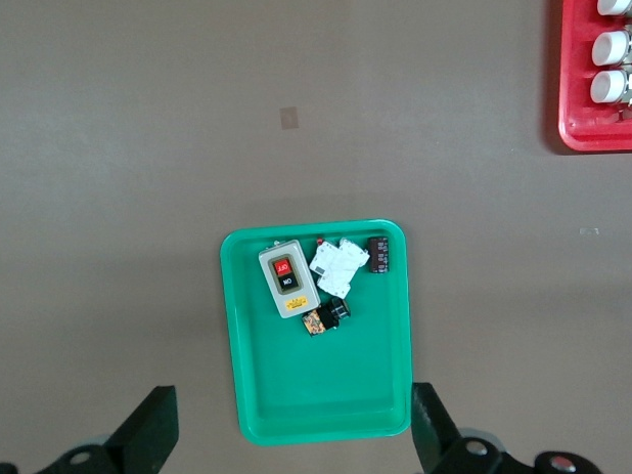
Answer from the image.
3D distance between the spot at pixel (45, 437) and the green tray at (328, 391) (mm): 459
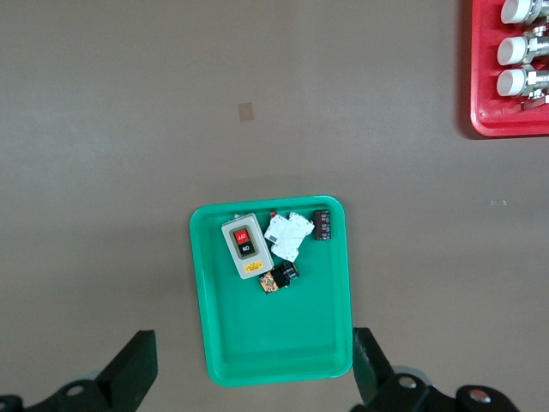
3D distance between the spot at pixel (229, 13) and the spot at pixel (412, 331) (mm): 651
